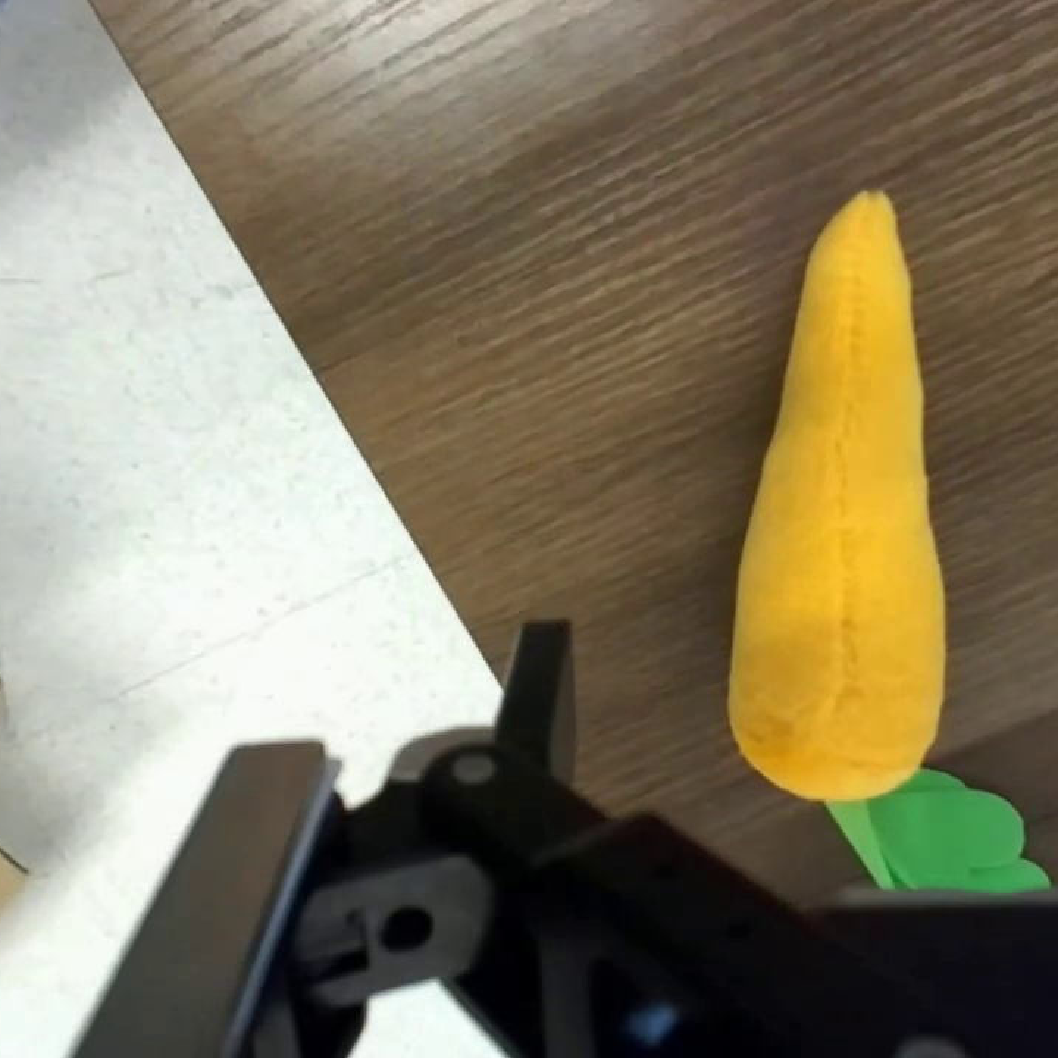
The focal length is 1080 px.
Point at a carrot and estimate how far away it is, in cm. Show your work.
Pixel: (845, 559)
Edge pixels: (756, 492), (929, 501)
Apparent size = sqrt((929 - 756)^2 + (501 - 492)^2) = 173 px
Real size ≈ 3.1 cm
Depth = focal length * real size / apparent size = 1080 * 3.1 / 173 = 19.4 cm
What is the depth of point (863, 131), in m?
0.203
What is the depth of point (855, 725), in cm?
17.9
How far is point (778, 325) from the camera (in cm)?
21.6
